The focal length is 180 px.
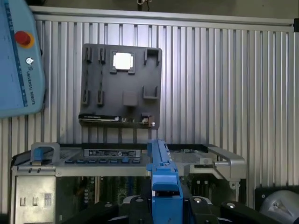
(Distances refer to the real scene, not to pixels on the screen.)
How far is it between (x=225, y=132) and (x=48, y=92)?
486 mm

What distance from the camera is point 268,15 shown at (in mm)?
1422

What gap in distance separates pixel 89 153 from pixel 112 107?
129mm

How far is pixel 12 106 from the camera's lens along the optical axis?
1.437ft

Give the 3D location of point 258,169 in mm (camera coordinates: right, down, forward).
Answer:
(314, 157, 519)

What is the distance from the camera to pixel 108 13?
48.2 cm

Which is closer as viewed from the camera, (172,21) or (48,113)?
(48,113)

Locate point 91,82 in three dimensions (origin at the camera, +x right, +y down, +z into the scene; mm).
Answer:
(-147, -80, 468)

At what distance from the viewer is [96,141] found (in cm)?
48.0

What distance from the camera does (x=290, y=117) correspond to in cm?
52.7

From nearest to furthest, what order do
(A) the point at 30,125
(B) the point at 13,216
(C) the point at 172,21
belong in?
(B) the point at 13,216, (A) the point at 30,125, (C) the point at 172,21

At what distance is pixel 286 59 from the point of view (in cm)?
52.9

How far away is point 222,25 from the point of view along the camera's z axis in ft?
1.674

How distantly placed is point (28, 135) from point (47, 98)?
10.4 cm

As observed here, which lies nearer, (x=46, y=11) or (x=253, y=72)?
(x=46, y=11)

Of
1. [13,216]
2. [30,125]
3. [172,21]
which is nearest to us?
[13,216]

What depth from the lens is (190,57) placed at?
0.501 metres

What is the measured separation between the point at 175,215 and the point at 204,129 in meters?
0.412

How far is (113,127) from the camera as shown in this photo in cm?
48.3

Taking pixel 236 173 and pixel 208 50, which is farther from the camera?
pixel 208 50

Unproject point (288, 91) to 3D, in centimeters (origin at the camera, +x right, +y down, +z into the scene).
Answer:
(40.4, -6.7, 52.7)

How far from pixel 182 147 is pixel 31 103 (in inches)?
15.29

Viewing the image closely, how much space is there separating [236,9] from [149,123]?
1.443m
